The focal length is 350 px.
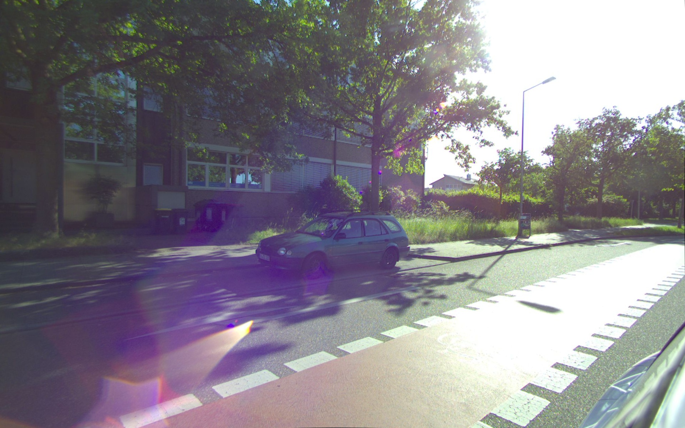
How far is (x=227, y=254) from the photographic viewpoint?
32.1ft

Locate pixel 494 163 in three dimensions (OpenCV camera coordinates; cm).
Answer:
(1082, -309, 2448)

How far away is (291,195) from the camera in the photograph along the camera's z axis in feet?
68.3

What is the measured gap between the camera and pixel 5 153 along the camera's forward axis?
579 inches

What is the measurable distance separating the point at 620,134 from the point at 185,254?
144 ft

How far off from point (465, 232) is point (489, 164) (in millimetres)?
9207

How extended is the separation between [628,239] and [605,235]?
213 centimetres

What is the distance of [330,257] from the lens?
26.2 feet

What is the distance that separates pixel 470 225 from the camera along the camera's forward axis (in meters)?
17.8

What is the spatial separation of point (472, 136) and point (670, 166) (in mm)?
21228

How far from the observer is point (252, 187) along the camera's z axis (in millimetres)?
21490

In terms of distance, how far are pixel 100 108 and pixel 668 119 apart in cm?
4207

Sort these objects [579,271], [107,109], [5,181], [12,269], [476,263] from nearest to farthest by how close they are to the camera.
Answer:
[107,109], [12,269], [579,271], [476,263], [5,181]

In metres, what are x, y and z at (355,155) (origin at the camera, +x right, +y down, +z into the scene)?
(1.32, -3.95, 26.63)

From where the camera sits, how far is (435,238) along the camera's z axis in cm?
1554

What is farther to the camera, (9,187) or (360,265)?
(9,187)

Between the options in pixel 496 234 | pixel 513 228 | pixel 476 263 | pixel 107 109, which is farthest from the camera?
pixel 513 228

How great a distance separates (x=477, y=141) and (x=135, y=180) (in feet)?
53.9

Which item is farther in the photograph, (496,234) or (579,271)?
(496,234)

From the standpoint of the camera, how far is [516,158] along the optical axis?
22.8 metres

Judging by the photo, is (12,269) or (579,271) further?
(579,271)

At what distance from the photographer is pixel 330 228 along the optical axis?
9.79 metres

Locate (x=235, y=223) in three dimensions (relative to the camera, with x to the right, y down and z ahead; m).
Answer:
(-3.98, 0.49, 13.72)
